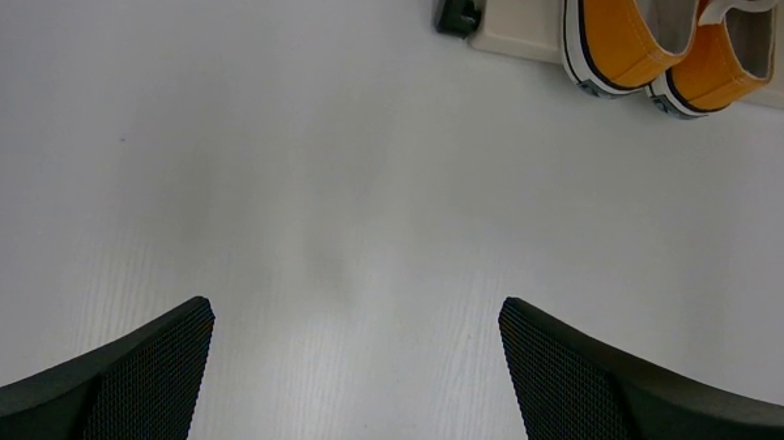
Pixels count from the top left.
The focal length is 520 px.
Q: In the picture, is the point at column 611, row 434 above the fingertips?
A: no
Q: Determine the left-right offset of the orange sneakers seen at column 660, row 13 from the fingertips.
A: 194 millimetres right
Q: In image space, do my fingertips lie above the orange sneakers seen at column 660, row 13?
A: no
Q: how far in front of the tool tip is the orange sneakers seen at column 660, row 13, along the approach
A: 243 millimetres
